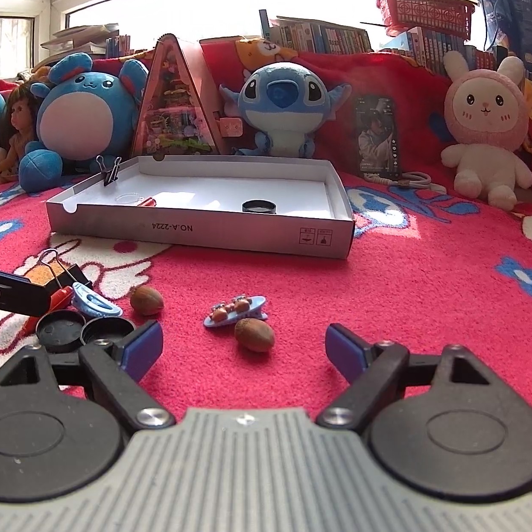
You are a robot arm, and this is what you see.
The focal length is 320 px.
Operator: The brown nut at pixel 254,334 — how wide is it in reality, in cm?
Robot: 2.3 centimetres.
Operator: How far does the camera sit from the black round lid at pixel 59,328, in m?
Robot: 0.168 metres.
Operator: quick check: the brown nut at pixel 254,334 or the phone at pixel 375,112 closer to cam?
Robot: The brown nut.
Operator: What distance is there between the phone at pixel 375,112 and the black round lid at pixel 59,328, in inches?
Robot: 22.3 inches.
